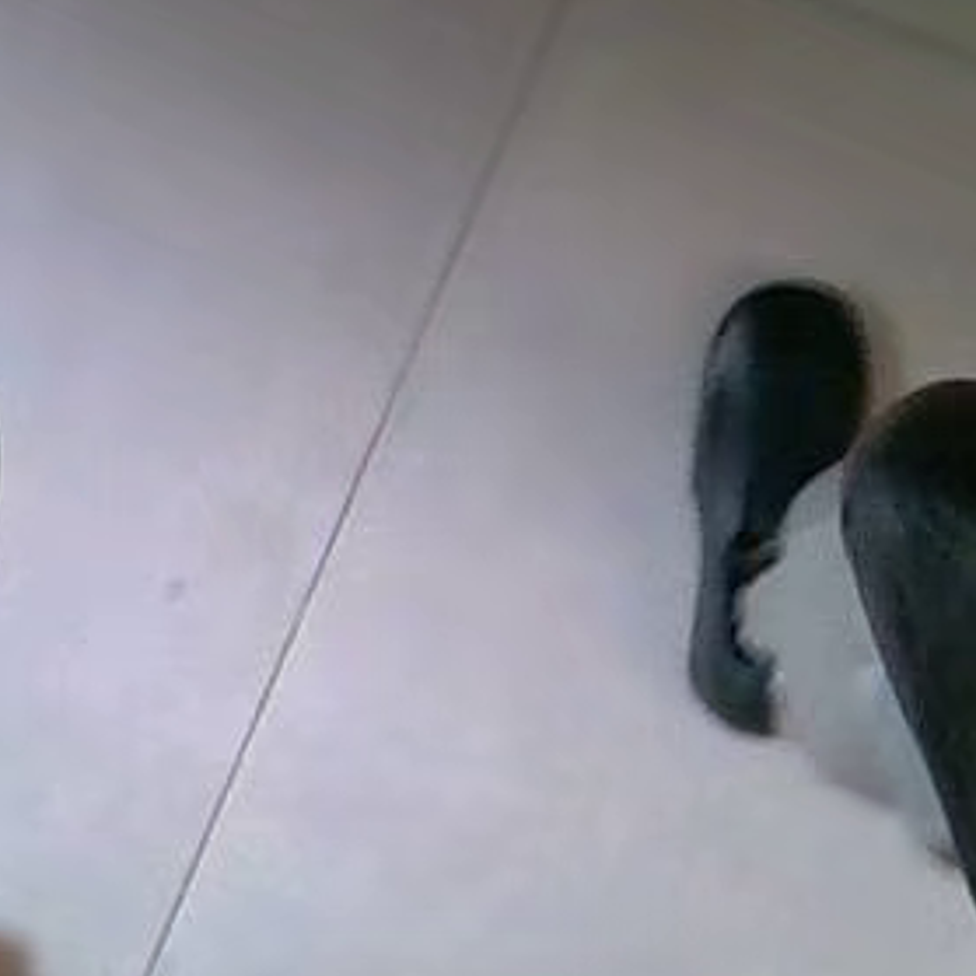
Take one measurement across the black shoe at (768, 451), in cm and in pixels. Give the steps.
True size ≈ 18.6 cm
Endpoints: (705, 705), (810, 284)
Size in the image = sqrt((810 - 705)^2 + (705 - 284)^2) = 434 px
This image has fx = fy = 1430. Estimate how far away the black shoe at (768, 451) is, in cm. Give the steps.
Depth = focal length * true size / size in the image = 1430 * 18.6 / 434 = 61.3 cm
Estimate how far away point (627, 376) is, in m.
0.62
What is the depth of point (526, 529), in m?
0.63
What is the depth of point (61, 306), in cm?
65.9
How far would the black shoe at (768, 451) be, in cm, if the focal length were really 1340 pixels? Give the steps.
Depth = focal length * true size / size in the image = 1340 * 18.6 / 434 = 57.4 cm
